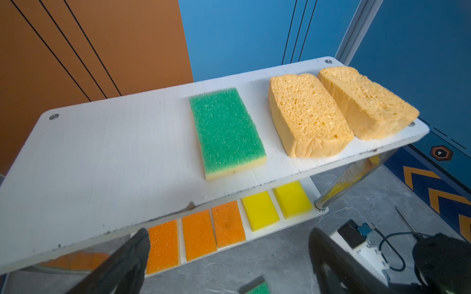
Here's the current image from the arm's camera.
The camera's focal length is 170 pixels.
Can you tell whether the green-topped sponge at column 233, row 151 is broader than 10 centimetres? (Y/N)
N.
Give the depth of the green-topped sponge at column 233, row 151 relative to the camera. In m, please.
That's 0.173 metres.
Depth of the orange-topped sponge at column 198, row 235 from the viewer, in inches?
About 15.1 inches.
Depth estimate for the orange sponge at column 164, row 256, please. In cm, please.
The camera is 36.1 centimetres from the orange sponge at column 164, row 256.
